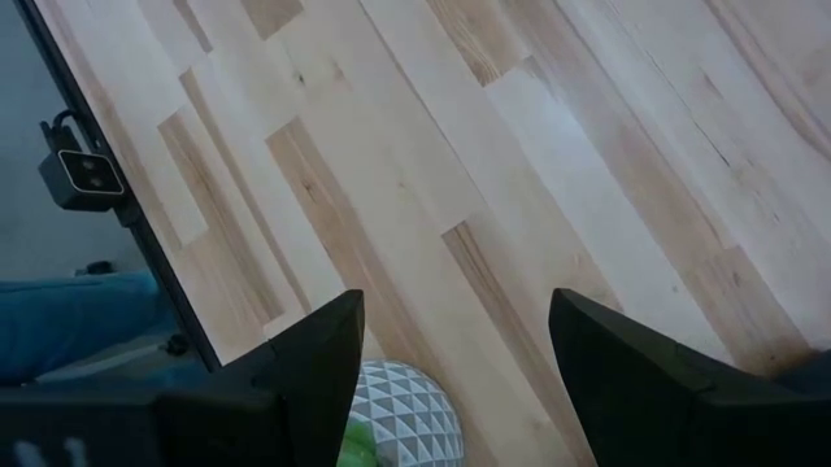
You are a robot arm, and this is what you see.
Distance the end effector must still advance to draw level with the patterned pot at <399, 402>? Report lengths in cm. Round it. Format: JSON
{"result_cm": 11}
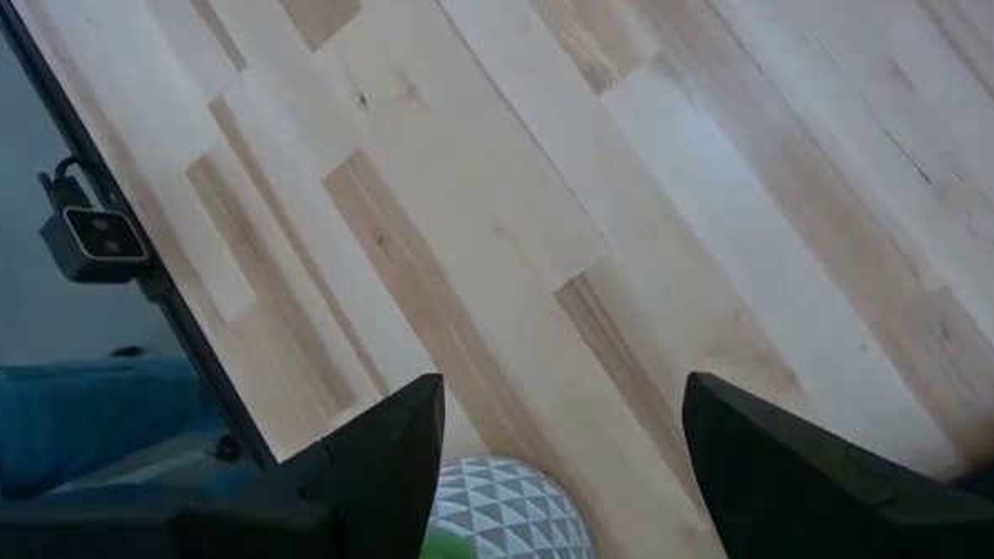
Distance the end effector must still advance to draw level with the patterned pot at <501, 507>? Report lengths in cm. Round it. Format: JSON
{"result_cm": 12}
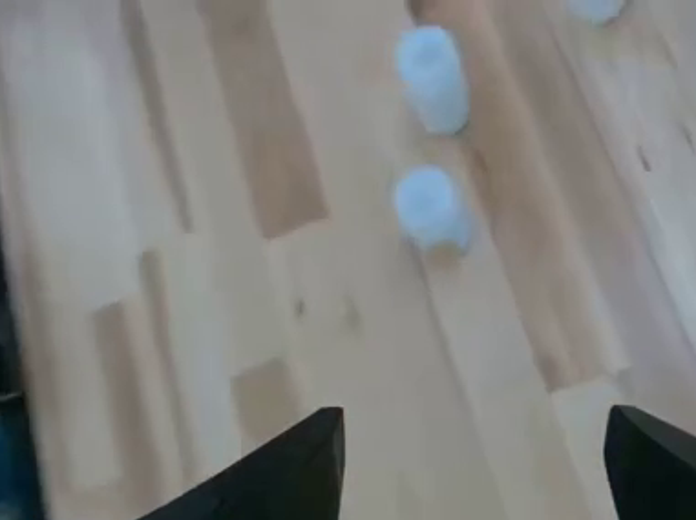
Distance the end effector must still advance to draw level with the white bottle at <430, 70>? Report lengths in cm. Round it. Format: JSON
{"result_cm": 23}
